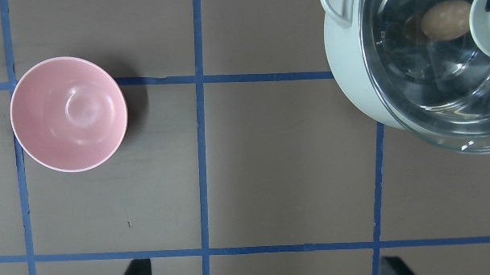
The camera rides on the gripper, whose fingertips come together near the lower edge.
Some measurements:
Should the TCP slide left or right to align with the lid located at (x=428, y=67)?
right

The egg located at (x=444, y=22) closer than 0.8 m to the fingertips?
Yes

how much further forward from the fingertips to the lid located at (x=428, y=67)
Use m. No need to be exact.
0.30

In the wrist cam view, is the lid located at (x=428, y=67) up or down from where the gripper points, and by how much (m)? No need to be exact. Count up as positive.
0.11

